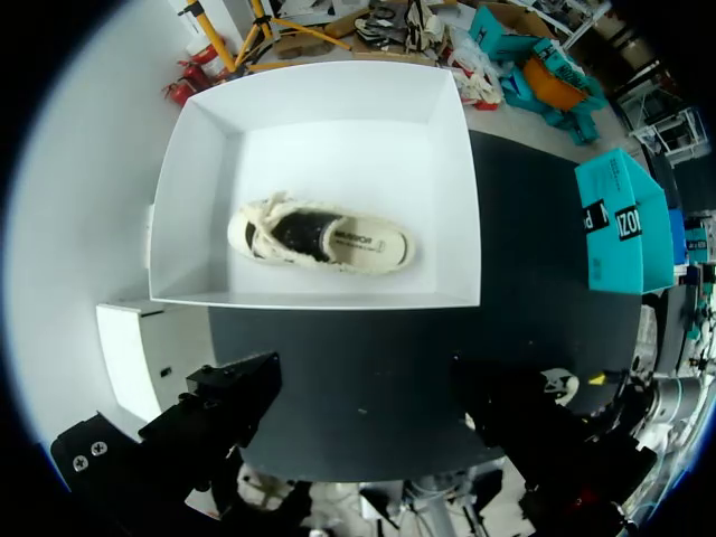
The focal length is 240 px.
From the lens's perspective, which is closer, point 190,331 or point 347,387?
point 347,387

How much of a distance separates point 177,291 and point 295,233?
0.201 meters

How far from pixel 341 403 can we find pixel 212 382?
326 mm

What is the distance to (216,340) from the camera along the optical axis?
1.110 ft

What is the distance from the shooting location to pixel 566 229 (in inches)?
13.95

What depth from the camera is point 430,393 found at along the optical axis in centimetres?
35.0

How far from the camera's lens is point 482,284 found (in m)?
0.350

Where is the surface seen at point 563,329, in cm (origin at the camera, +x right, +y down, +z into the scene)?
(40.1, 10.8, 35.7)

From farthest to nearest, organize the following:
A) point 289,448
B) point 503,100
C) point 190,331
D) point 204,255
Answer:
point 503,100 > point 190,331 > point 289,448 > point 204,255

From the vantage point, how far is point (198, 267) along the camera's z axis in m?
0.305

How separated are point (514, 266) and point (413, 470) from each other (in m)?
0.439

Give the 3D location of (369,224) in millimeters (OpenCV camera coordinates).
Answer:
(1, -72, 314)

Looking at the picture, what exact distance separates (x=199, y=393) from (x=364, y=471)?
45.0cm

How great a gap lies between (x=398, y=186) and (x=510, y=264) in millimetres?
228

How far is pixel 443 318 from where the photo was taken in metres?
0.349

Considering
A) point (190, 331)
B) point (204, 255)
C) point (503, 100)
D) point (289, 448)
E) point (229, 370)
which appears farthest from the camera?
point (503, 100)

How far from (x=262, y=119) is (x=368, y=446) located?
0.608m

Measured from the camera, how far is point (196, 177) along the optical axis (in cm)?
27.6

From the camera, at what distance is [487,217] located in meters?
0.349

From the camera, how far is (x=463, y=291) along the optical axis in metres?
0.240

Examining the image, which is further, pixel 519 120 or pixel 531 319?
pixel 519 120

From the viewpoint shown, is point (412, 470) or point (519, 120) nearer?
point (412, 470)

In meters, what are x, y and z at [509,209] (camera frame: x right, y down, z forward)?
(0.247, -0.119, 0.350)
